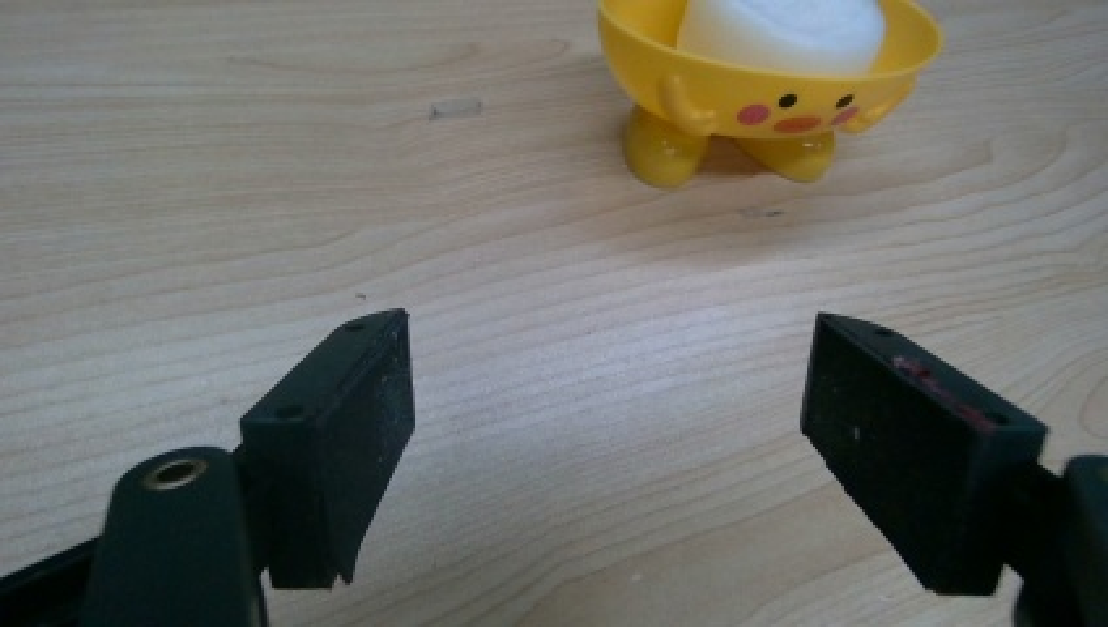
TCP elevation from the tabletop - 0.054 m
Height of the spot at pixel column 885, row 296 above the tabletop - 0.000 m
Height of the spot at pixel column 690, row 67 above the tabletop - 0.054 m
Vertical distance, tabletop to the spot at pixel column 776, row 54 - 0.057 m
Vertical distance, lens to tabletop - 0.151 m
